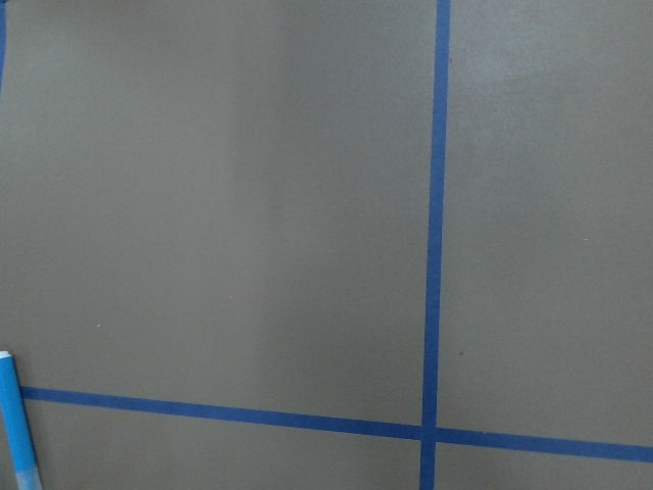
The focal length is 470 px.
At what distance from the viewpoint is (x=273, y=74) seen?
379 mm

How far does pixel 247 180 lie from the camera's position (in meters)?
0.376

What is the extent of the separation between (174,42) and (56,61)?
11.7 cm

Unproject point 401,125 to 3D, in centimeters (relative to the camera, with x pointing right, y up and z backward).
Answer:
(5.6, 8.9, -35.5)

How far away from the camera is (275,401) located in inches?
13.97

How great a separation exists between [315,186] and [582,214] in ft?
0.625

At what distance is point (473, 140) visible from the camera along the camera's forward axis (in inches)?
13.52

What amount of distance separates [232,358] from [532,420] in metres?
0.220

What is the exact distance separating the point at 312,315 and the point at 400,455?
117 millimetres

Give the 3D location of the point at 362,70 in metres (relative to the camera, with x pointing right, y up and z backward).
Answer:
(0.028, 0.134, -0.365)

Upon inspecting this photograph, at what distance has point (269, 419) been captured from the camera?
1.164 ft

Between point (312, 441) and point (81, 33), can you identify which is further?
point (81, 33)

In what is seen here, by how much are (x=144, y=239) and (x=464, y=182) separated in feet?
0.848

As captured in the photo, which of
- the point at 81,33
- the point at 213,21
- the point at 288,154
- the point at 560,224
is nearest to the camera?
the point at 560,224

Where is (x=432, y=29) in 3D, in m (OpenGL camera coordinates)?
(0.080, 0.163, -0.357)

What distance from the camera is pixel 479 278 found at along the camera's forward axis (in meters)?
0.334

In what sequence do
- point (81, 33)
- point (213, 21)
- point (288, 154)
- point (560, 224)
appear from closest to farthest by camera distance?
1. point (560, 224)
2. point (288, 154)
3. point (213, 21)
4. point (81, 33)

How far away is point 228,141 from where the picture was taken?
1.253 ft

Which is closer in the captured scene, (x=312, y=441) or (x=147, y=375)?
(x=312, y=441)

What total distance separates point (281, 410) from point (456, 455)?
5.09 inches

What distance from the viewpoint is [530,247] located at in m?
0.329

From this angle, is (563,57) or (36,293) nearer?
(563,57)

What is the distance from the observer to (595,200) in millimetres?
324
